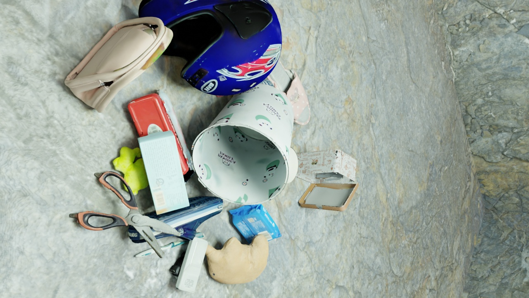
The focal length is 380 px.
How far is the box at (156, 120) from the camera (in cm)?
89.6
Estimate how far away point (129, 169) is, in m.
0.828
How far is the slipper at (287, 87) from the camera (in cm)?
120.7
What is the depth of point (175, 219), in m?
0.840
